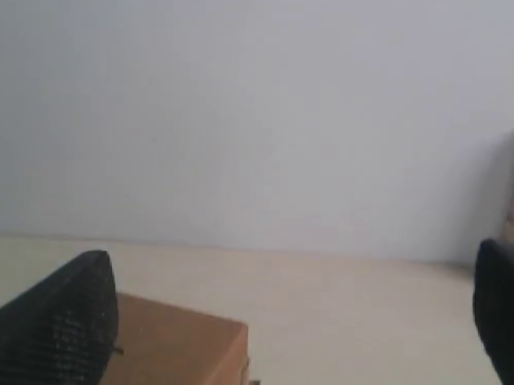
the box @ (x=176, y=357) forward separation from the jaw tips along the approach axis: 0.19 m.
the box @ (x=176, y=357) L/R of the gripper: Left.
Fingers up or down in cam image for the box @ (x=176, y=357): Down.
